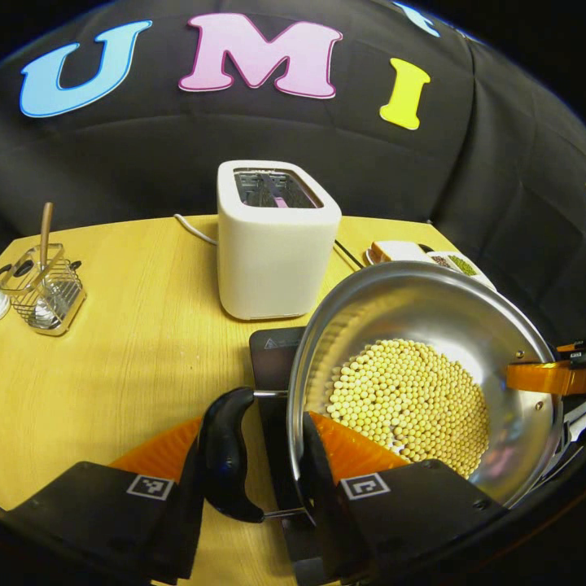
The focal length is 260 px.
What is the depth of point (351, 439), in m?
0.099
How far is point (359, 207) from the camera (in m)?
0.719
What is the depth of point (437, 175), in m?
0.657
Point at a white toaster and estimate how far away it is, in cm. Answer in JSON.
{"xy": [277, 210], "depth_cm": 22.9}
